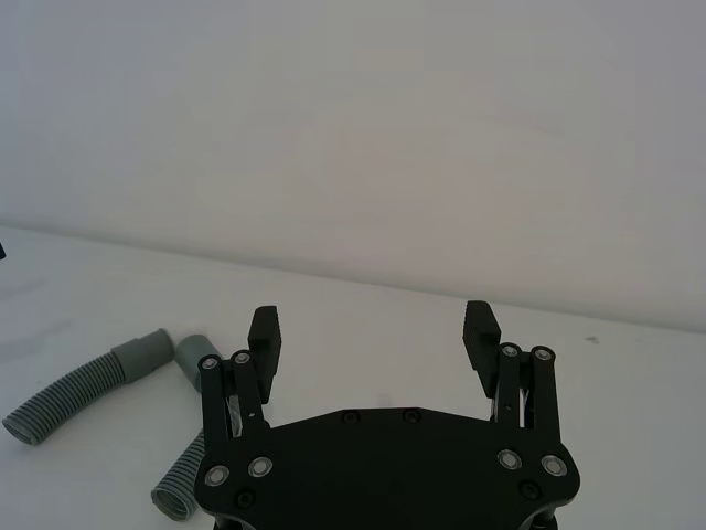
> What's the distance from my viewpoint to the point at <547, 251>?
around 39.5 cm
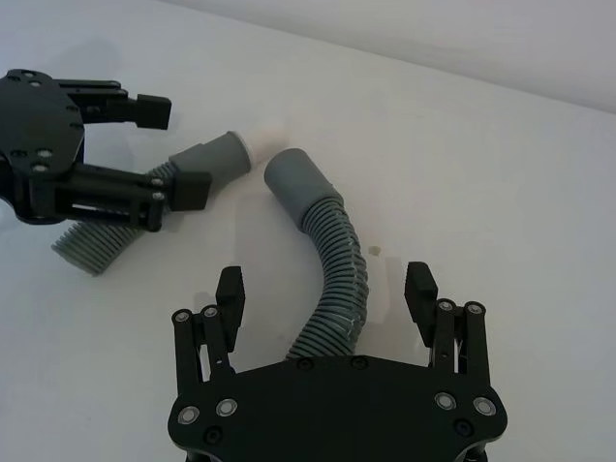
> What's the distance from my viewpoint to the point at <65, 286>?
around 19.0 cm
